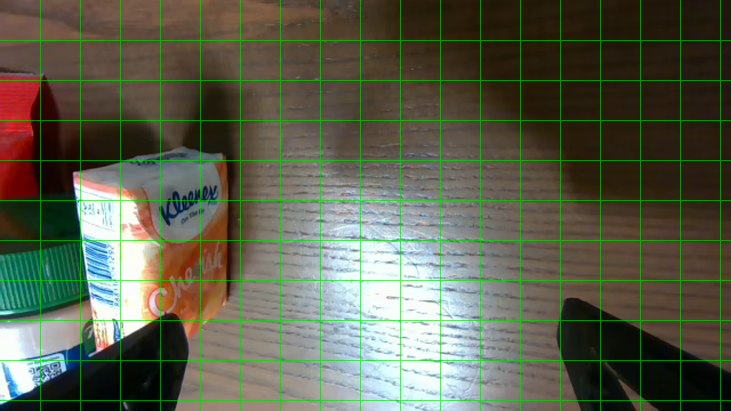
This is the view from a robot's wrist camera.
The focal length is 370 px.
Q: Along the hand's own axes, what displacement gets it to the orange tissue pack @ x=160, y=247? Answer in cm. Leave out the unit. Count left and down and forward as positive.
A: 6.7, -0.7, 3.3
